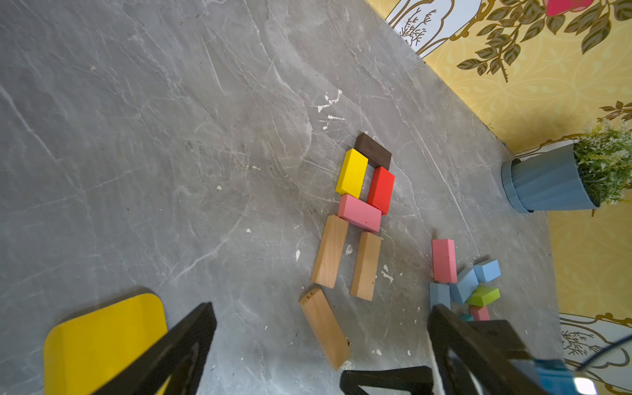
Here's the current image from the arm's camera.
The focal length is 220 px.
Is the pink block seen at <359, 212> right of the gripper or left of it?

right

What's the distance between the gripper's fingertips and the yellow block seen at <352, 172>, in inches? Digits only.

8.5

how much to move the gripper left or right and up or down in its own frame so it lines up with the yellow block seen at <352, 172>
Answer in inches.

right: 1.8 / down: 1.0

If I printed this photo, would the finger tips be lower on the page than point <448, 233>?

yes

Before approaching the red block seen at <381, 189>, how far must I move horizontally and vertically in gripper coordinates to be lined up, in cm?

right: 9.1 / down: 5.2

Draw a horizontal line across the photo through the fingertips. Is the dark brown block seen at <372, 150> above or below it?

above

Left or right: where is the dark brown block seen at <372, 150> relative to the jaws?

right

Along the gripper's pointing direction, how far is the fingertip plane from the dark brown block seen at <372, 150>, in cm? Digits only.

25.1

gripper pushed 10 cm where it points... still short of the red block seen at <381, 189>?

yes

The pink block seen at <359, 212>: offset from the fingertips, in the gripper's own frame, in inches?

right: 2.1 / down: 2.5 / forward: 7.1

